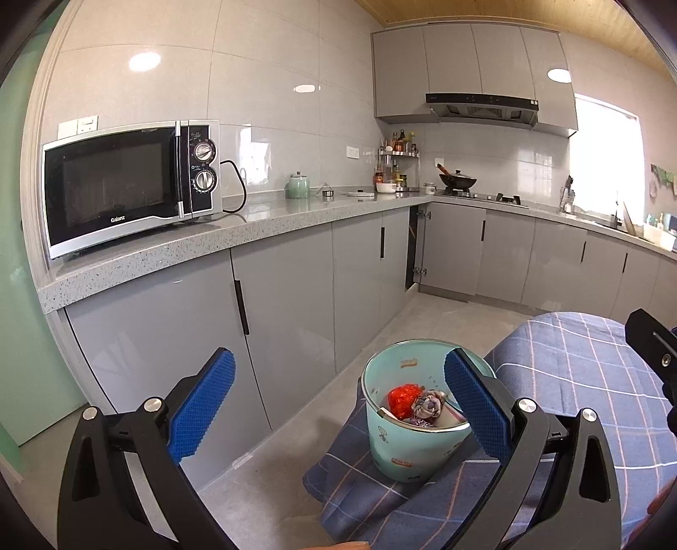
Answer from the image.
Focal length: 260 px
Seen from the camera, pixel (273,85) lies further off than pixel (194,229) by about 58.7 cm.
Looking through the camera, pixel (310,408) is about 97.8 cm away.
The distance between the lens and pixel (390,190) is 176.2 cm.
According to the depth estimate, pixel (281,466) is 71.2 cm from the camera.
